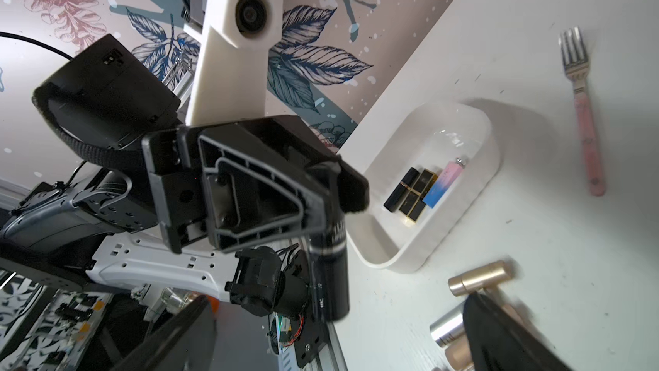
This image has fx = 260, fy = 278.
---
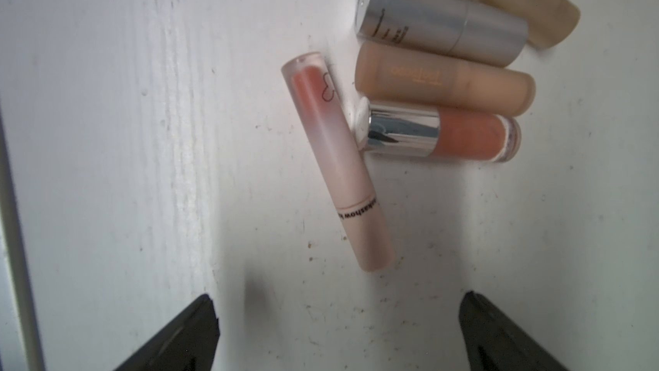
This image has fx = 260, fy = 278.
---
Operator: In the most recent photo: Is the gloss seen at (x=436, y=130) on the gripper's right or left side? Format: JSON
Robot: {"result": "right"}
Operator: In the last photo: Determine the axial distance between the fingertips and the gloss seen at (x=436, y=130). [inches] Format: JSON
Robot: {"result_in": 1.7}
